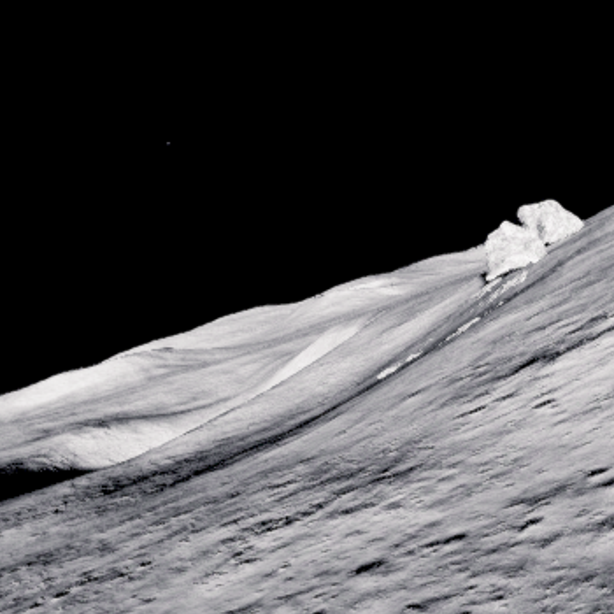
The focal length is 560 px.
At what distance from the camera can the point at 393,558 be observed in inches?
537

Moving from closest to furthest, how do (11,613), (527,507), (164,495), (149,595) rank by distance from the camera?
1. (527,507)
2. (149,595)
3. (11,613)
4. (164,495)

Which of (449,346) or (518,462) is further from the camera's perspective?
(449,346)

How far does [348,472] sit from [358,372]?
44.0 metres

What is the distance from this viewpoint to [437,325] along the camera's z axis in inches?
2475

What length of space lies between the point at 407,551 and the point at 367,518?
340cm

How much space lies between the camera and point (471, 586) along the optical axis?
430 inches

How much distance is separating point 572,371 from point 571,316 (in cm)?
760

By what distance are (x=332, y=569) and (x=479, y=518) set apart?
4.24m

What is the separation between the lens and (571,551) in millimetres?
10445

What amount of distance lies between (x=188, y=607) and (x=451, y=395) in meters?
14.3

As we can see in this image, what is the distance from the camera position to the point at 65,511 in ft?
167

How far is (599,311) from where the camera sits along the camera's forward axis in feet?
82.5

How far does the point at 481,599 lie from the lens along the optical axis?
10.4 meters

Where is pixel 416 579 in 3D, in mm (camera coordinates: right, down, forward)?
(2534, 6257, 12161)

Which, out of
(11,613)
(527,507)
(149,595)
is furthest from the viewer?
(11,613)

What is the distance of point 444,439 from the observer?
2032cm

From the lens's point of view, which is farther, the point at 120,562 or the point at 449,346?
the point at 449,346

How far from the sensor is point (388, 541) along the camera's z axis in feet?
48.4

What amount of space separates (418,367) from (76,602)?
2247cm

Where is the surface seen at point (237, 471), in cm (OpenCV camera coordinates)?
(-418, 1046, 3517)

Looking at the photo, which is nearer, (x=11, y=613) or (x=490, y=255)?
(x=11, y=613)

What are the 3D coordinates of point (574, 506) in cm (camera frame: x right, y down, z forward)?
(611, 456, 1191)
